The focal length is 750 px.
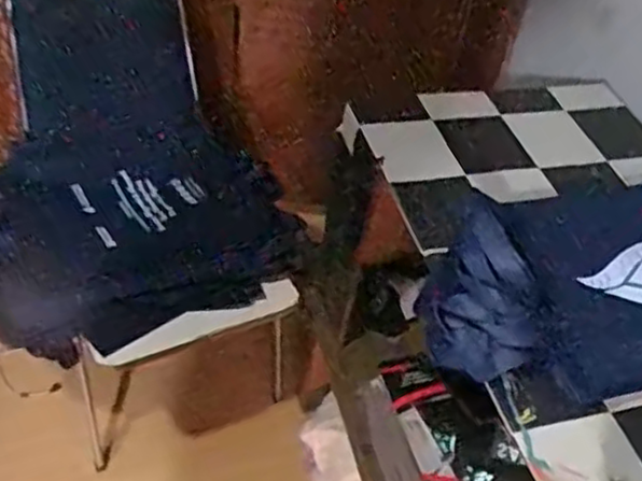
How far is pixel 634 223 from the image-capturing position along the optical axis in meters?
1.069

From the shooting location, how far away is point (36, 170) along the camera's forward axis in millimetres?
1411

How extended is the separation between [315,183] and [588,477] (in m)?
0.726

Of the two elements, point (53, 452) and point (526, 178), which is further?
point (53, 452)

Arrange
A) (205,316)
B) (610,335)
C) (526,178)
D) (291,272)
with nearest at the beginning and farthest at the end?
(610,335)
(526,178)
(205,316)
(291,272)

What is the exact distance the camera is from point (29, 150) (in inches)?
62.88

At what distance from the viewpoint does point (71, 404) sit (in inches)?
63.02

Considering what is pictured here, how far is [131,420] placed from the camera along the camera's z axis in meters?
1.591

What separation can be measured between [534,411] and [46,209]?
1004mm

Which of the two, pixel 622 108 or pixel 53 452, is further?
pixel 53 452

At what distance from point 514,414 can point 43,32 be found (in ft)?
3.412

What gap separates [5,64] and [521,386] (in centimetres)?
113.1

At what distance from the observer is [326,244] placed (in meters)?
1.437

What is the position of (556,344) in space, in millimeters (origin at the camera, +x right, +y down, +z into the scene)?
(275, 122, 863)

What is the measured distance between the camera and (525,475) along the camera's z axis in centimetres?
112.0

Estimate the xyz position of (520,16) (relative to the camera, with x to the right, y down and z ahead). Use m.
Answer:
(0.436, -0.487, 1.612)

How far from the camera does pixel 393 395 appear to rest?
4.198ft

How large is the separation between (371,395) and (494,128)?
20.82 inches

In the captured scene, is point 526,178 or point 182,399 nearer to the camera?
point 526,178

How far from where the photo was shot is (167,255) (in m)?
1.499

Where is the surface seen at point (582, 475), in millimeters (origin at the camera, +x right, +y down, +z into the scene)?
(277, 248, 783)

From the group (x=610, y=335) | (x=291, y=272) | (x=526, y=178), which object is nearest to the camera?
(x=610, y=335)

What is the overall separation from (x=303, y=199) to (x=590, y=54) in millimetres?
657
